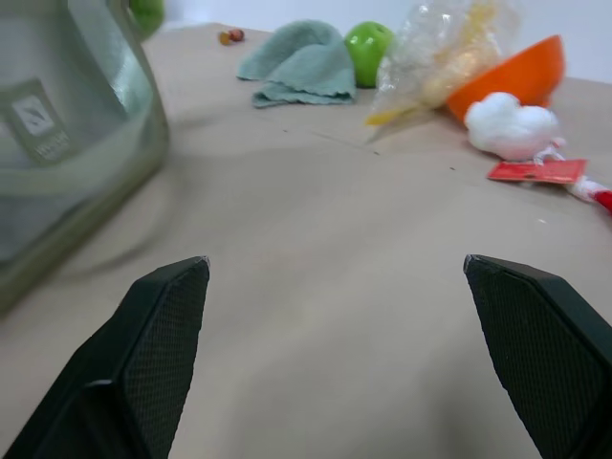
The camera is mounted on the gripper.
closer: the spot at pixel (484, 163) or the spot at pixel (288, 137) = The spot at pixel (484, 163).
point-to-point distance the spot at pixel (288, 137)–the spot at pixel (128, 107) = 15 cm.
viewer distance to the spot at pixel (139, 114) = 27 cm.
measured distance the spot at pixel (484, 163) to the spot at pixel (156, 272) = 31 cm.
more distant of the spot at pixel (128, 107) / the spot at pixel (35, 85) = The spot at pixel (128, 107).
